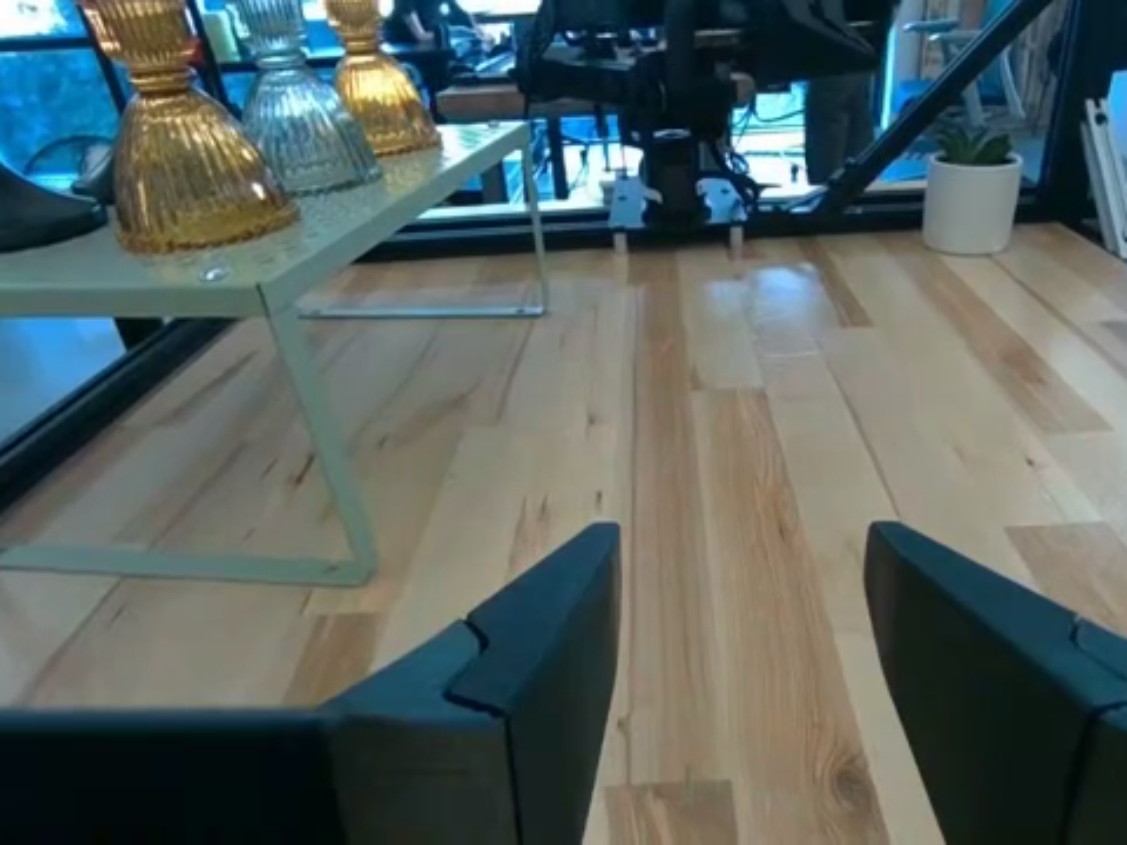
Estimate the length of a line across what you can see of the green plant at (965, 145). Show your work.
True size ~ 5.8 cm
Opposite edges: (940, 145), (1010, 145)
Apparent size = 1010 - 940 = 70 px
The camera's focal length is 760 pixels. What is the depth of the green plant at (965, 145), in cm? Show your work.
Depth = focal length * true size / apparent size = 760 * 5.8 / 70 = 63.0 cm
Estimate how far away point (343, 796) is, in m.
0.036
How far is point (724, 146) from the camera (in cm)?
73.3
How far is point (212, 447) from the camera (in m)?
0.448
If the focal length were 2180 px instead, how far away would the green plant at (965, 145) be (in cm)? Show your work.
Depth = focal length * true size / apparent size = 2180 * 5.8 / 70 = 180.6 cm
